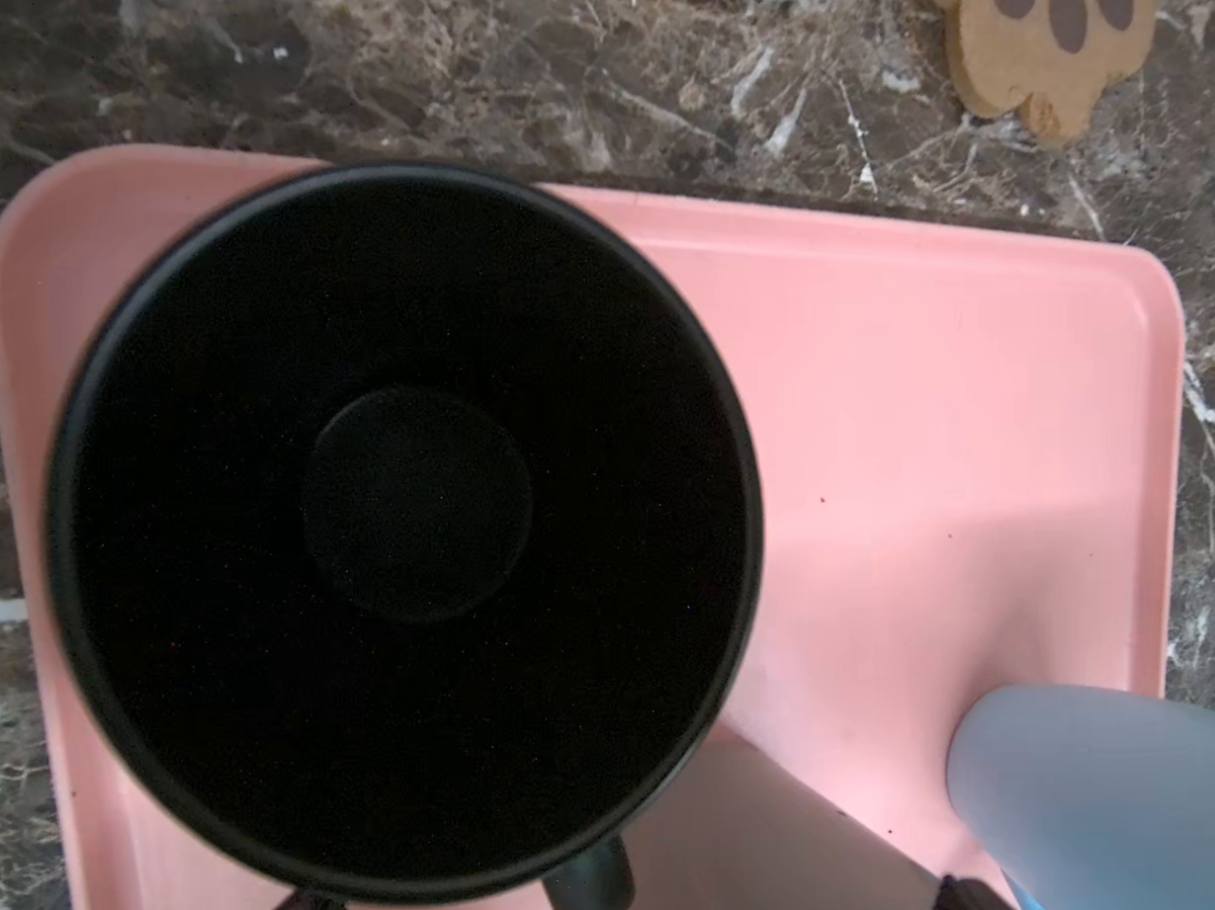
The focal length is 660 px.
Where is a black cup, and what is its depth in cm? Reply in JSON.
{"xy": [408, 496], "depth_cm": 17.0}
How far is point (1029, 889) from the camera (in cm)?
23.0
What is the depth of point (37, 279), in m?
0.139
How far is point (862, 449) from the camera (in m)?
0.230
